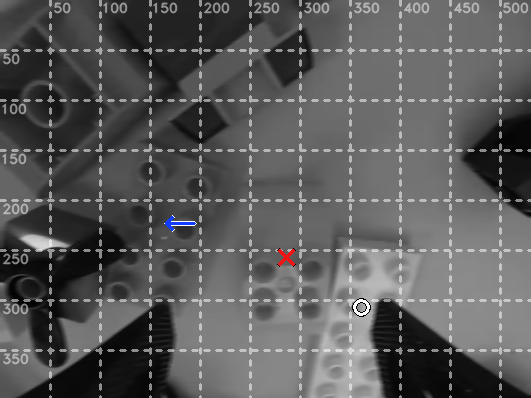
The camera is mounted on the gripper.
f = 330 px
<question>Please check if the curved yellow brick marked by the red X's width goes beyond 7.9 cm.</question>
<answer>Nope.</answer>
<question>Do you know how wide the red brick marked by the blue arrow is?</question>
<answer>3.2 cm.</answer>
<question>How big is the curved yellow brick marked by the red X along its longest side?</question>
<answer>5.9 cm.</answer>
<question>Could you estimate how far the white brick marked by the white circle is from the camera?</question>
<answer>12.9 cm.</answer>
